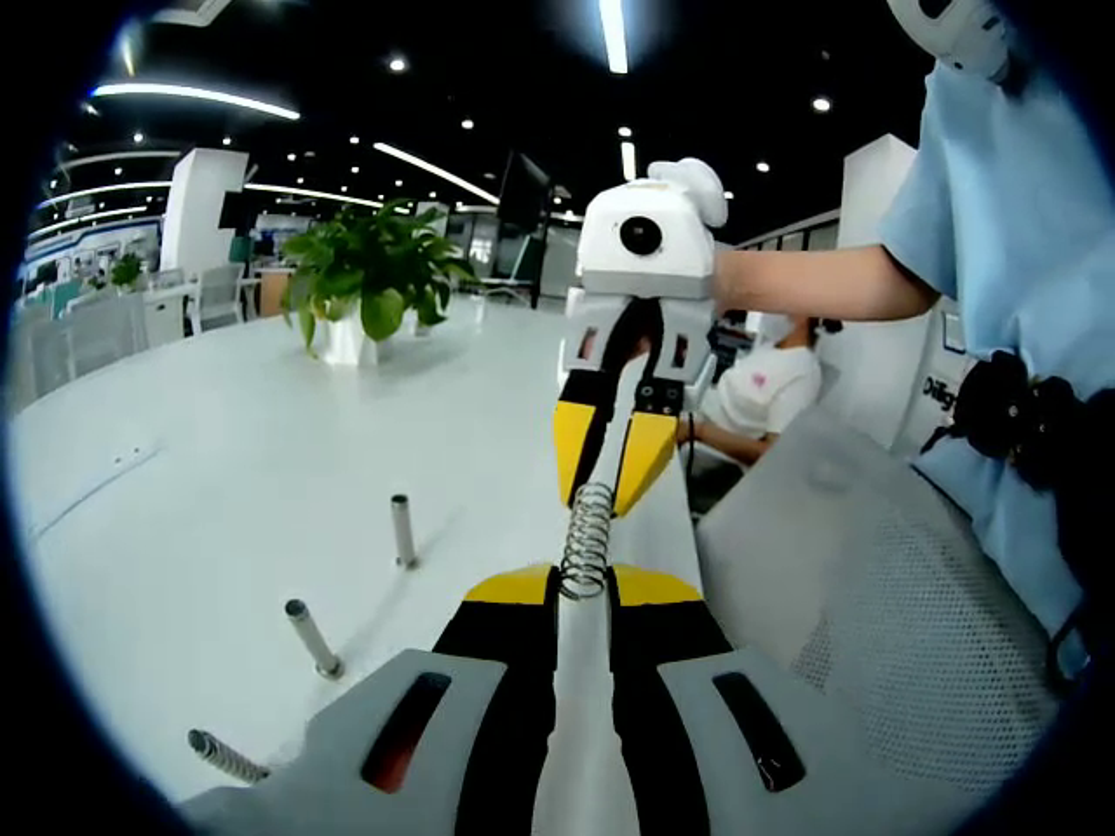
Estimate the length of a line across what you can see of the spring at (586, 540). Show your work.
True size ≈ 1.5 cm
Opposite edges: (567, 539), (609, 543)
Apparent size = √((609 − 567)² + (543 − 539)²) = 42 px
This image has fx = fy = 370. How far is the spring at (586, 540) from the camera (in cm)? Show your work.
Depth = focal length × true size / apparent size = 370 × 1.5 / 42 = 13.2 cm
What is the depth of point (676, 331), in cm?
19.3
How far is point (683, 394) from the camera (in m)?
0.177
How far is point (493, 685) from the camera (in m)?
0.052
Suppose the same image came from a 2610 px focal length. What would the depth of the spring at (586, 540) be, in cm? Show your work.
Depth = focal length × true size / apparent size = 2610 × 1.5 / 42 = 93.2 cm
